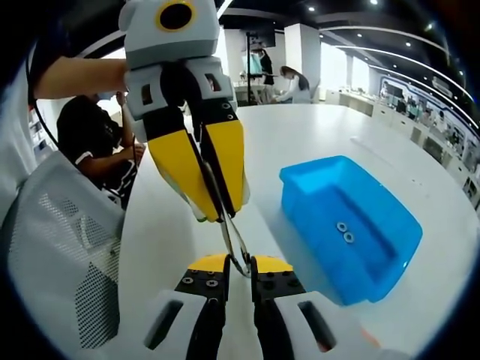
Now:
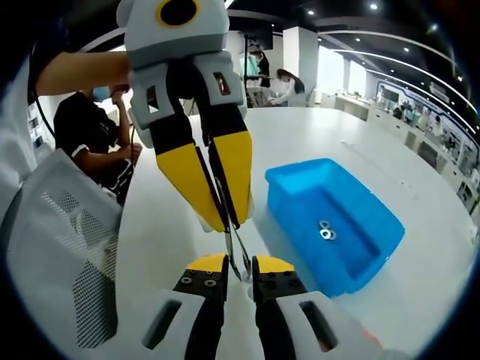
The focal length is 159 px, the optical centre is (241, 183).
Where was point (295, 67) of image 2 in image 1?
[298, 64]
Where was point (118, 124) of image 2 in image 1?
[121, 125]
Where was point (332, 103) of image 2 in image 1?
[337, 99]
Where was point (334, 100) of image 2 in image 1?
[339, 96]
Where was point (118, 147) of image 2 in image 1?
[122, 148]
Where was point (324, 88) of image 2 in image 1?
[328, 84]
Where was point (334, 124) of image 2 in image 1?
[341, 120]
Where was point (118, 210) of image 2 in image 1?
[120, 213]
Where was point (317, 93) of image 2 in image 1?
[321, 90]
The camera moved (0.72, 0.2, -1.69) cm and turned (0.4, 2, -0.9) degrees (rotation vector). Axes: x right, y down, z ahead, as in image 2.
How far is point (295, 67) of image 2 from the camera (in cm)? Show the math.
Match in image 1: (298, 64)
Lens distortion: too large to triangulate
Depth: about 306.4 cm
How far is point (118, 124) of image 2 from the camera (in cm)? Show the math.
Match in image 1: (121, 125)
Lens distortion: too large to triangulate
Depth: about 62.7 cm
